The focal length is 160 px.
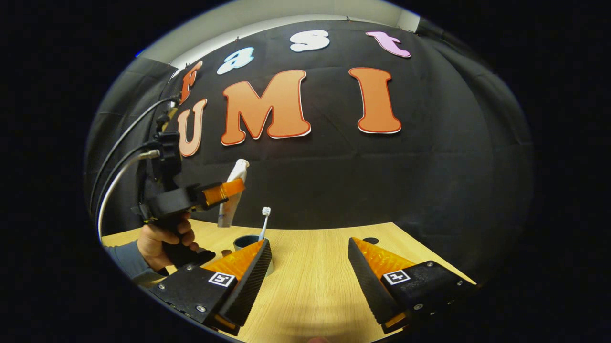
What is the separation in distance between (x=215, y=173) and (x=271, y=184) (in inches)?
10.58

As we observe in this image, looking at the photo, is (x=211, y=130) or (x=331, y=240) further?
(x=211, y=130)

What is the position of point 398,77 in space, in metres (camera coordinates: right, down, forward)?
(0.352, -0.427, 0.385)

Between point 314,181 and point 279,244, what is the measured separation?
263 mm

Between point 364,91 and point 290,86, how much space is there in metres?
0.262

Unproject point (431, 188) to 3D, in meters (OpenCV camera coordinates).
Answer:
(0.483, 0.057, 0.442)

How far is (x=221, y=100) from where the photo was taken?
1.687 feet

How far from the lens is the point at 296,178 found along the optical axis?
1.700 ft

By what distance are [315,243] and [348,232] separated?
127mm

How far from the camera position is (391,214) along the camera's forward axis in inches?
19.21

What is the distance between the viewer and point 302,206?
0.531 meters

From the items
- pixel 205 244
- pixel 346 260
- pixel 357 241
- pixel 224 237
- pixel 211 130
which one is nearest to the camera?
pixel 357 241

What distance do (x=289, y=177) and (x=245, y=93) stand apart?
421mm

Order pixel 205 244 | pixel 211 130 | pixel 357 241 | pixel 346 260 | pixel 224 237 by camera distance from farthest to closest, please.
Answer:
1. pixel 211 130
2. pixel 224 237
3. pixel 205 244
4. pixel 346 260
5. pixel 357 241

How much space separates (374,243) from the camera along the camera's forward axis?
371mm

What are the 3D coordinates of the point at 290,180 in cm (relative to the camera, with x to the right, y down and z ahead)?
(-5.6, 1.9, 52.3)

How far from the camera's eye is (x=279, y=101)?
1.559 ft

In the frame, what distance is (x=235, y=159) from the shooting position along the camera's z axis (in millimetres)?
543

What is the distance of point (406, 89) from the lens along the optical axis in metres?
0.389

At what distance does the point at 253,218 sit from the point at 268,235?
12.0 centimetres

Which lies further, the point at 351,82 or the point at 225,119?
the point at 225,119

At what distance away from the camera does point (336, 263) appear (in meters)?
0.301

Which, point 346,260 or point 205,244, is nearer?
point 346,260
